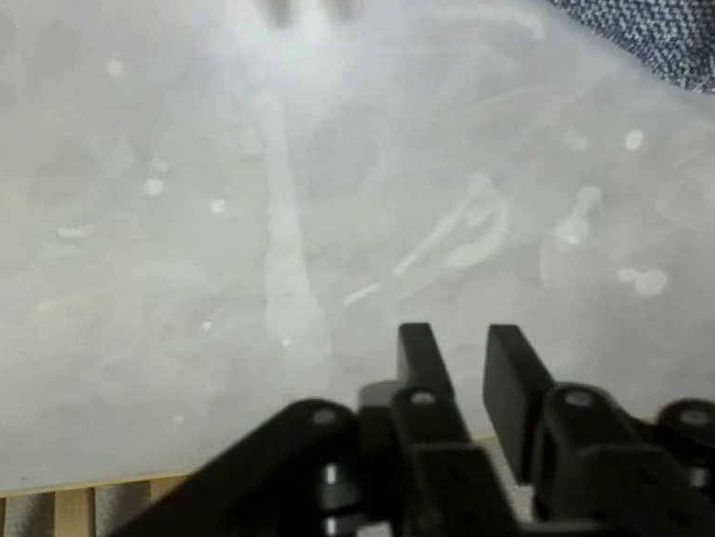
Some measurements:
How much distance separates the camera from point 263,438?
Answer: 113 mm.
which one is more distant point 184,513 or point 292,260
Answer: The more distant is point 292,260.
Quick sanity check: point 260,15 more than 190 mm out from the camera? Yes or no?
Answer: yes
